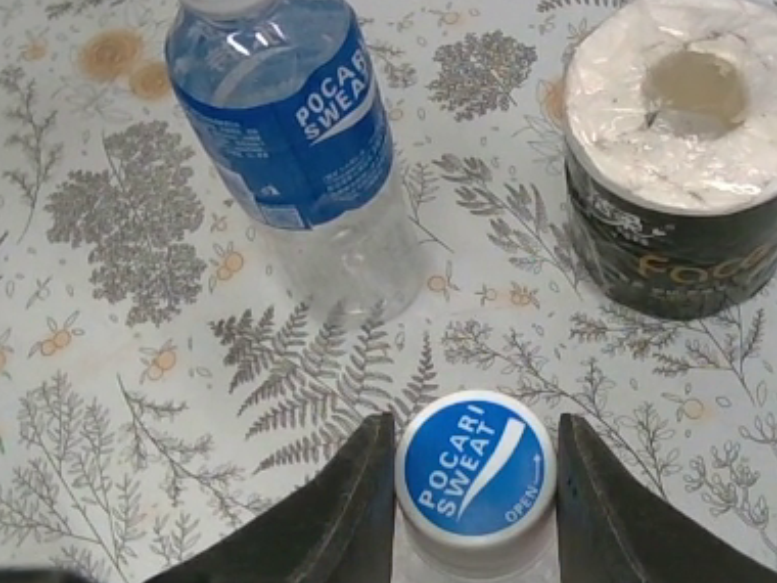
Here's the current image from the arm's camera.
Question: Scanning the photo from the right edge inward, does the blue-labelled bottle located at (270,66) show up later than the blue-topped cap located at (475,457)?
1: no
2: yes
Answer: 2

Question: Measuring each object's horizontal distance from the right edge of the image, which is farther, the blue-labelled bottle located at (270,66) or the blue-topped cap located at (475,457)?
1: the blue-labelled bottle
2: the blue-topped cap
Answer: 1

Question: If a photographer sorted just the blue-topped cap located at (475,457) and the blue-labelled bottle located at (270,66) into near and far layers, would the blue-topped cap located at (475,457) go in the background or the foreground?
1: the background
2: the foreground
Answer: 2

